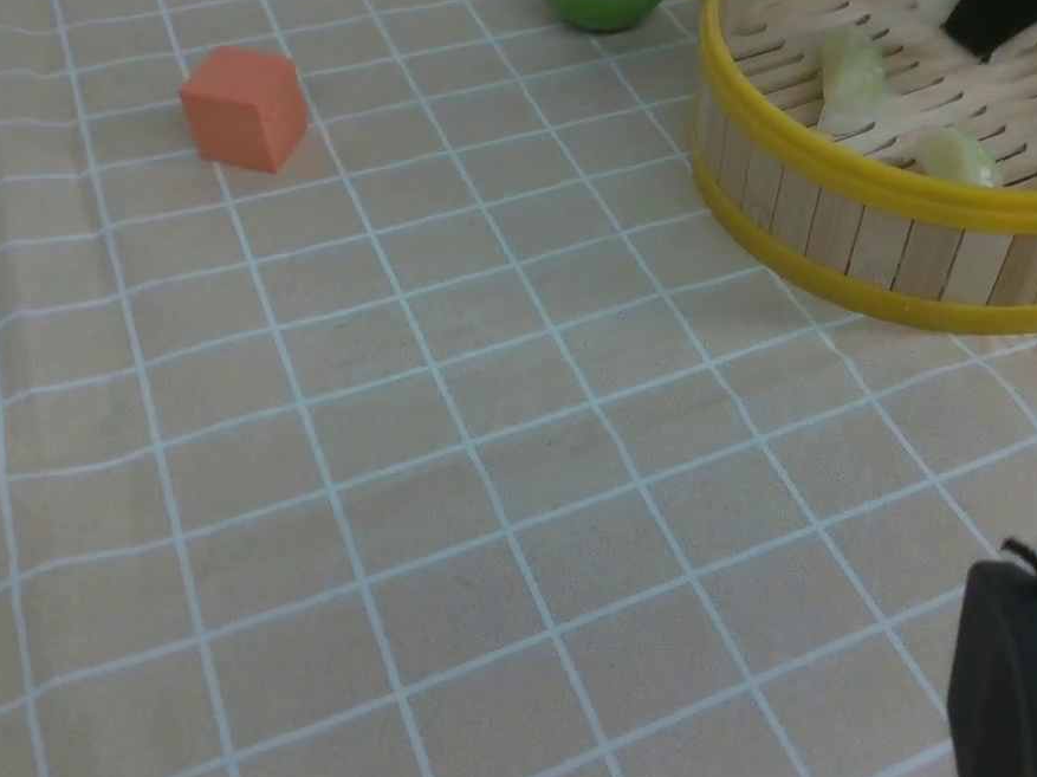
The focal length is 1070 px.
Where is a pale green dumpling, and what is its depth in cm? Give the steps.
Position in the image: (951, 155)
Endpoints: (913, 147), (996, 163)
Apparent span = sqrt((996 - 913)**2 + (163 - 147)**2) = 85 px
Real span ~ 3.5 cm
Distance from the camera = focal length * real span / apparent span = 1070 * 3.5 / 85 = 44.1 cm
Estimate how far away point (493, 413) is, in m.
0.381
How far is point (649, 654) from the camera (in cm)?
32.3
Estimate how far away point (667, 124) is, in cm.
49.8
